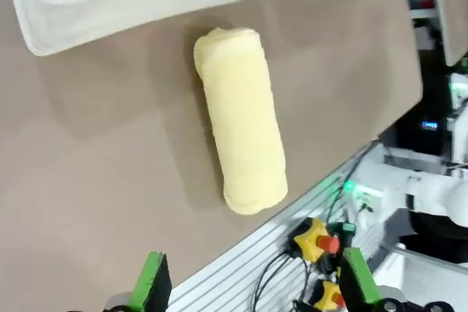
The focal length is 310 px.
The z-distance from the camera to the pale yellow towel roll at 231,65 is 0.304 m.
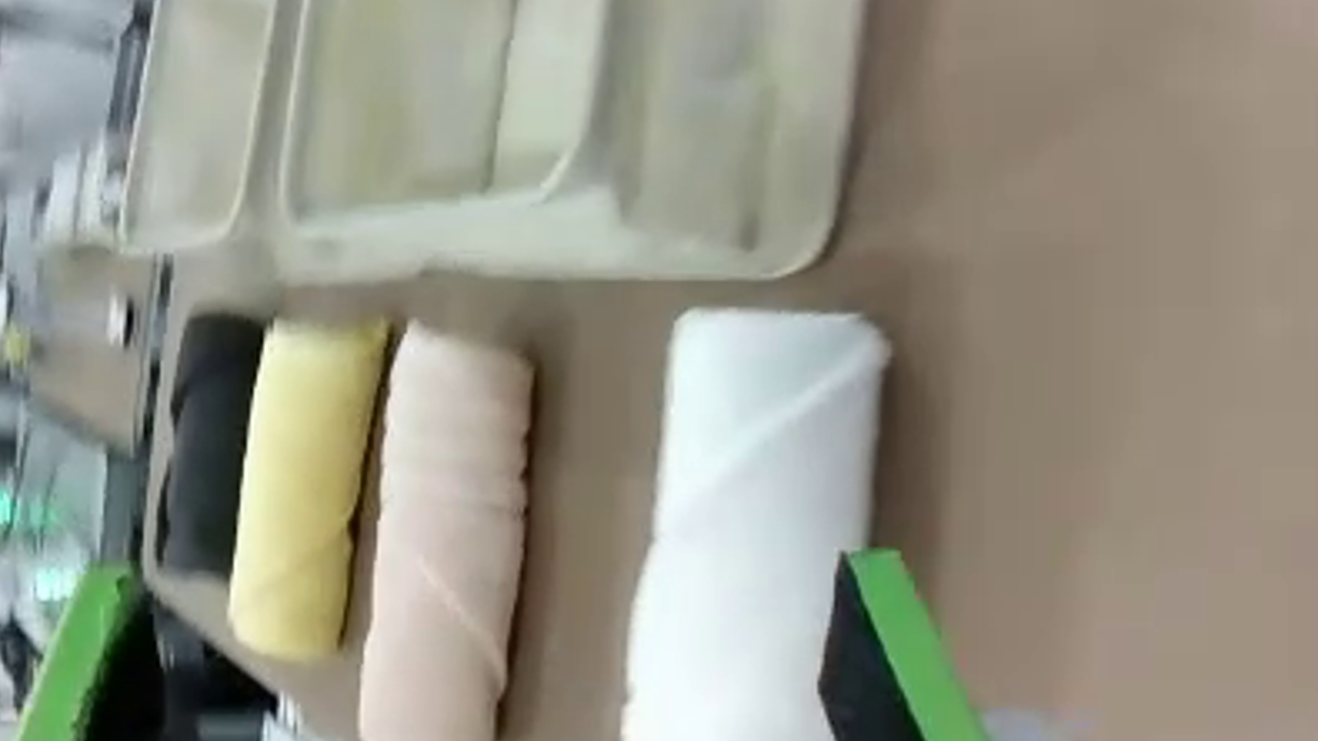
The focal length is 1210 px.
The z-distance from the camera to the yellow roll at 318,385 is 0.744 m.
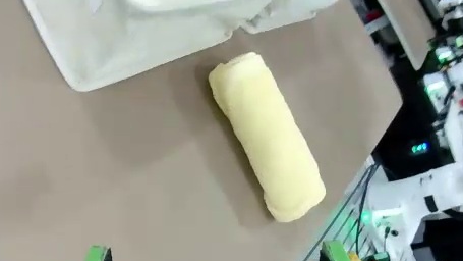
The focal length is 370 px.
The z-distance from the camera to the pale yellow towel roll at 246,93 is 0.435 m.
